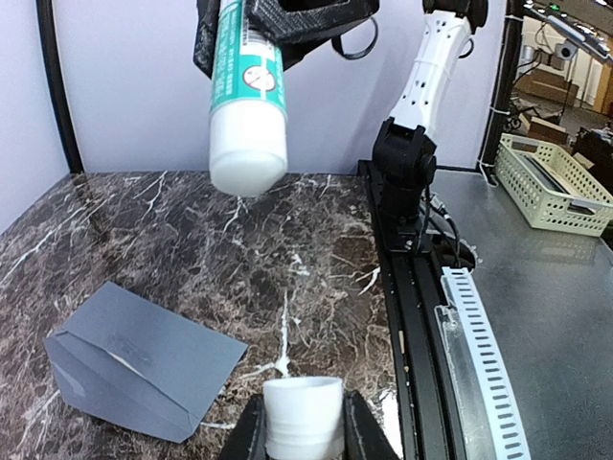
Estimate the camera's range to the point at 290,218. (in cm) Looks like 51.0 cm.
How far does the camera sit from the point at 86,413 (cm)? I'd say 24.1 cm.
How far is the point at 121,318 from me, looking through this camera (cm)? The camera is 33.6 cm from the point at 121,318.
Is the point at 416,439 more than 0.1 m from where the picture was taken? yes
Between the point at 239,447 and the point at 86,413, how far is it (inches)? Just about 11.5 in.
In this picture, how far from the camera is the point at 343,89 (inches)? Depth: 24.1 in.
